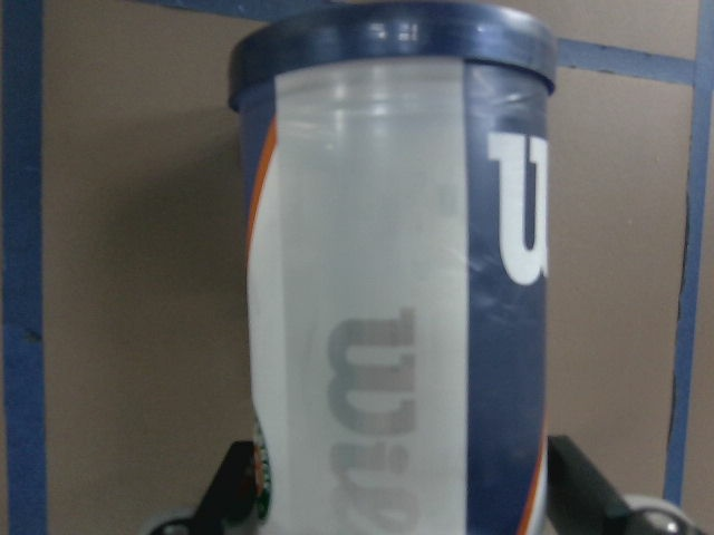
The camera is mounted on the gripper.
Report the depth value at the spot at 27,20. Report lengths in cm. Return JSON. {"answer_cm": 14.0}
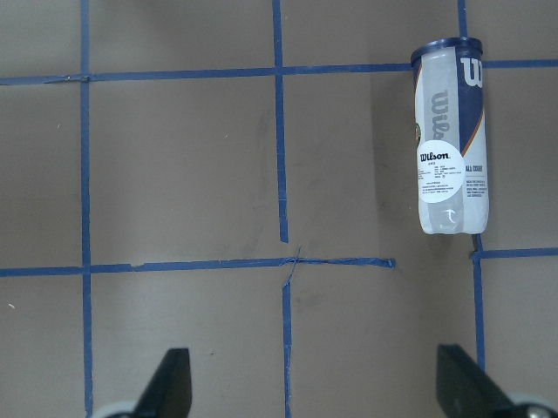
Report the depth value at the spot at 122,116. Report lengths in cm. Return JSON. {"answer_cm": 50.0}
